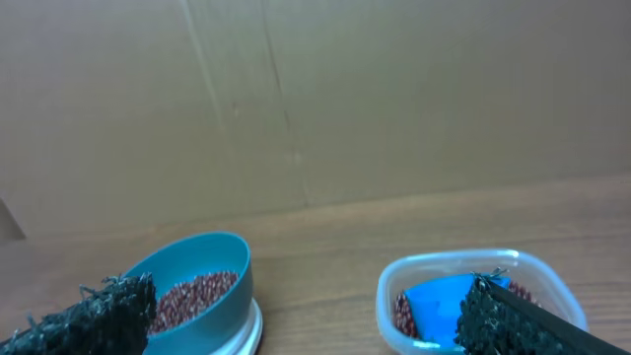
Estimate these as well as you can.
Q: Going 20 in along the direction the fingers point: short of the bowl @ x=213, y=251 still? Reply YES or NO.
A: NO
Q: How far away along the pointing direction is the blue scoop @ x=435, y=297 from the gripper fingertips? Use a full sentence.
A: The fingertips would come level with the blue scoop @ x=435, y=297 after a forward move of 6.1 in.
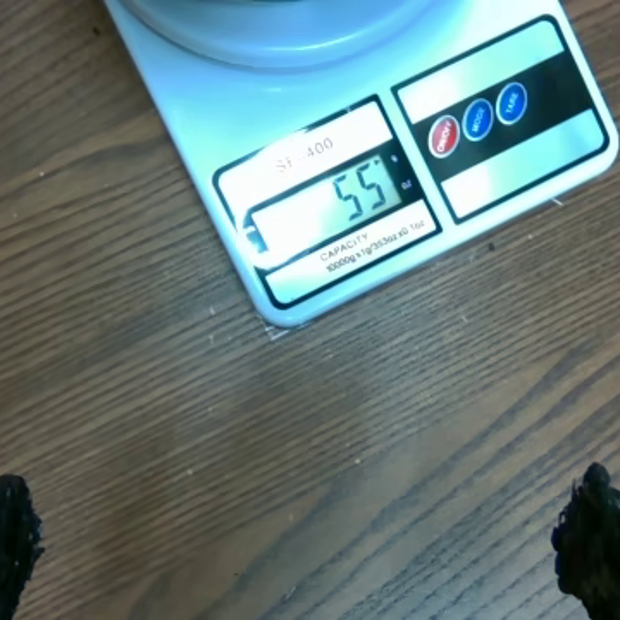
Q: Going 10 in along the direction the fingers point: short of the scale @ x=383, y=121 still? Reply YES or NO.
A: NO
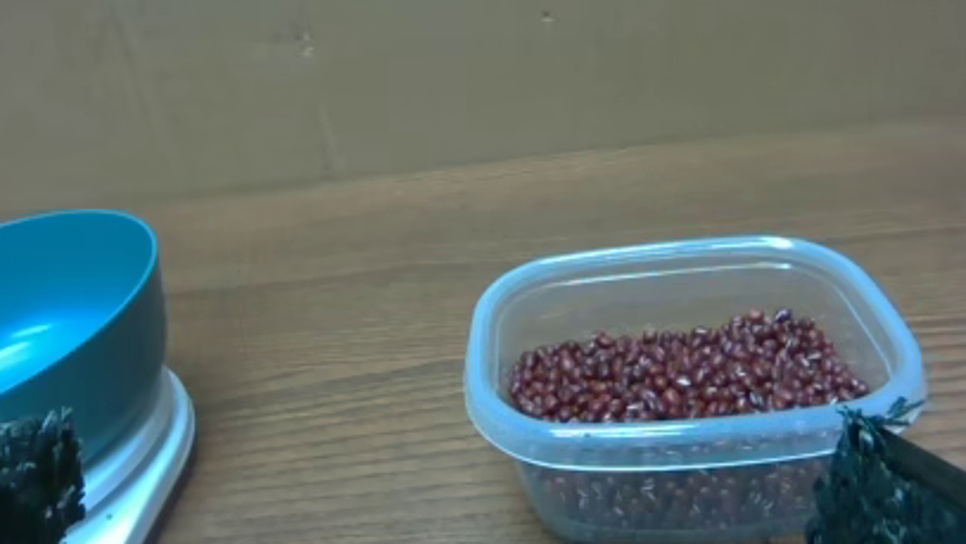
Q: Going 20 in along the direction the fingers point: short of the bowl @ x=3, y=331 still? Reply YES or NO.
A: NO
